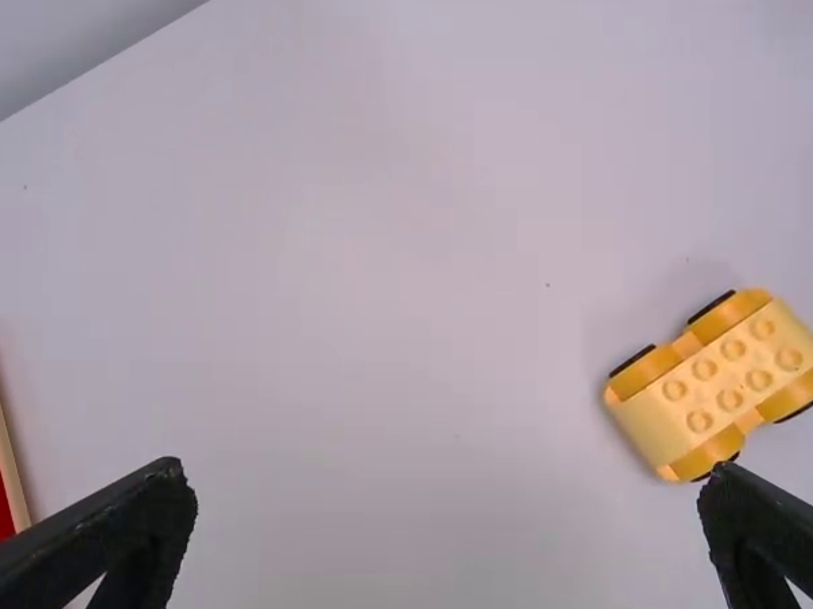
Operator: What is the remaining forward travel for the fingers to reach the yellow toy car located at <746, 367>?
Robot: Close to 119 millimetres.
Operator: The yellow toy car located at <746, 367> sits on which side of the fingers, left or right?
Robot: That's right.
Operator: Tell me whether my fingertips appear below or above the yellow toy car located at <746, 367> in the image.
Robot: In the image, the fingertips are below the yellow toy car located at <746, 367>.
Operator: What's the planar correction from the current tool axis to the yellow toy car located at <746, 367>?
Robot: Move the gripper 130 millimetres right and 53 millimetres down.
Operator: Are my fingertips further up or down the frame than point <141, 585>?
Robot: In the frame, the fingertips appear further up.
